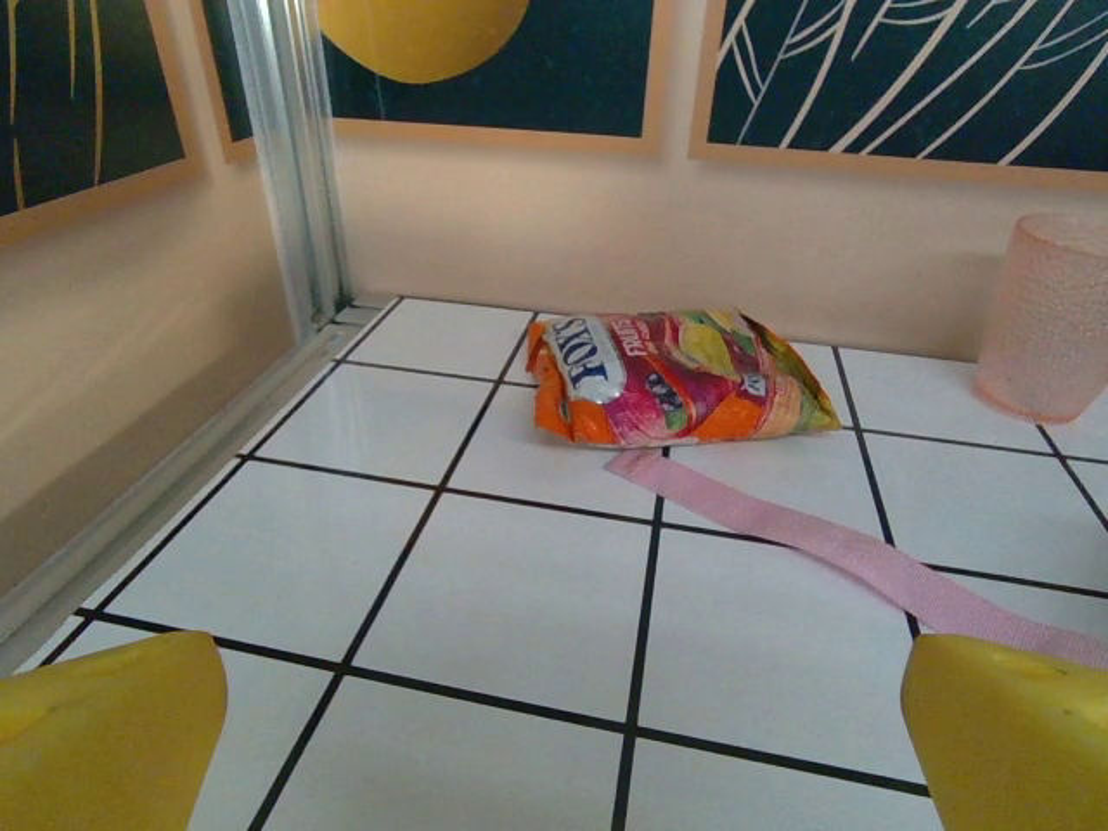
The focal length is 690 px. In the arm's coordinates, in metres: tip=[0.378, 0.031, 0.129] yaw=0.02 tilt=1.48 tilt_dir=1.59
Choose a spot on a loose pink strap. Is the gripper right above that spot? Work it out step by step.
Loose pink strap: at (814, 541)
Going straight down, the gripper lands: below the picture
Offset right in the picture: about 0.114 m
Offset up in the picture: about 0.160 m
Picture right, in the arm's axes = (cos(yaw), sin(yaw)) = (cos(0.02), sin(0.02)) = (1.000, 0.020)
Picture up, in the arm's axes = (-sin(yaw), cos(yaw)) = (-0.020, 1.000)
Move = offset right * picture right + offset up * picture up = 0.114 * (1.000, 0.020) + 0.160 * (-0.020, 1.000) = (0.111, 0.162) m
Goal = tip + move = (0.378, 0.031) + (0.111, 0.162) = (0.489, 0.193) m
Distance to move = sqrt(0.111^2 + 0.162^2) = 0.196 m
Lined up (within 0.02 m)? 0.196 >= 0.02, so no
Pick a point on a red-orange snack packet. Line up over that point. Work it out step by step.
Red-orange snack packet: at (679, 378)
Going straight down, the gripper lands: below the picture
Offset right in the picture: about 0.064 m
Offset up in the picture: about 0.239 m
Picture right, in the arm's axes = (cos(yaw), sin(yaw)) = (cos(0.02), sin(0.02)) = (1.000, 0.020)
Picture up, in the arm's axes = (-sin(yaw), cos(yaw)) = (-0.020, 1.000)
Move = offset right * picture right + offset up * picture up = 0.064 * (1.000, 0.020) + 0.239 * (-0.020, 1.000) = (0.059, 0.240) m
Goal = tip + move = (0.378, 0.031) + (0.059, 0.240) = (0.437, 0.271) m
Distance to move = sqrt(0.059^2 + 0.240^2) = 0.247 m
Lined up already (within 0.02 m)? 0.247 >= 0.02, so no
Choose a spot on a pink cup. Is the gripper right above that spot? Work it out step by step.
Pink cup: at (1046, 314)
Going straight down, the gripper lands: below the picture
Offset right in the picture: about 0.249 m
Offset up in the picture: about 0.260 m
Picture right, in the arm's axes = (cos(yaw), sin(yaw)) = (cos(0.02), sin(0.02)) = (1.000, 0.020)
Picture up, in the arm's axes = (-sin(yaw), cos(yaw)) = (-0.020, 1.000)
Move = offset right * picture right + offset up * picture up = 0.249 * (1.000, 0.020) + 0.260 * (-0.020, 1.000) = (0.244, 0.265) m
Goal = tip + move = (0.378, 0.031) + (0.244, 0.265) = (0.622, 0.296) m
Distance to move = sqrt(0.244^2 + 0.265^2) = 0.360 m
Lined up (within 0.02 m)? 0.360 >= 0.02, so no
